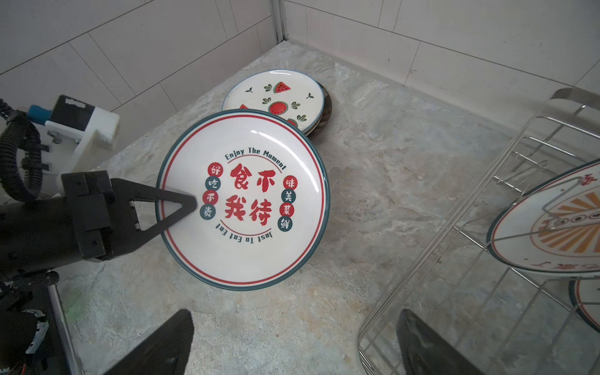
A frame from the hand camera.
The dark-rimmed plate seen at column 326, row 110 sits 41.7 cm from the camera.
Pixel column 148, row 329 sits 29.4 cm from the camera.
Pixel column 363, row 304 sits 27.4 cm from the camera.
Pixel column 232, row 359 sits 26.5 cm from the camera.
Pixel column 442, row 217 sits 31.5 cm from the camera.
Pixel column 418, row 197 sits 33.4 cm from the camera.
